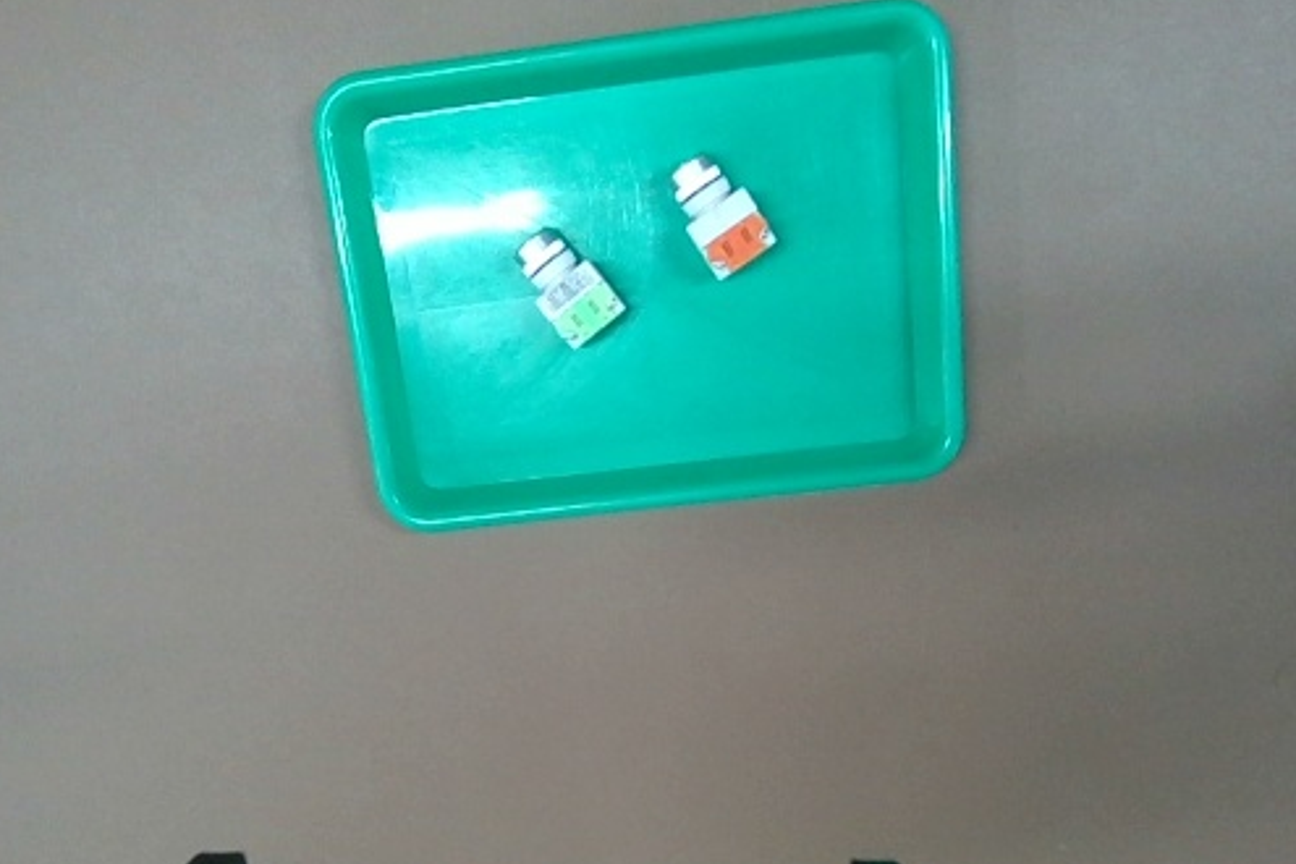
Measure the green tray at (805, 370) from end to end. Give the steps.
True size: about 33.6 cm
Edges: (350, 316), (957, 231)
Size in the image = sqrt((957 - 350)^2 + (316 - 231)^2) = 613 px
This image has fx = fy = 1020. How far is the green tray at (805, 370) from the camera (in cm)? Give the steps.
Depth = focal length * true size / size in the image = 1020 * 33.6 / 613 = 55.9 cm
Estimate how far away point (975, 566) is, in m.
0.614
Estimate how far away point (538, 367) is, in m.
0.595
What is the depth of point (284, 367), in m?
0.599
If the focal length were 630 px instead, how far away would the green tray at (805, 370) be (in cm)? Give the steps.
Depth = focal length * true size / size in the image = 630 * 33.6 / 613 = 34.5 cm
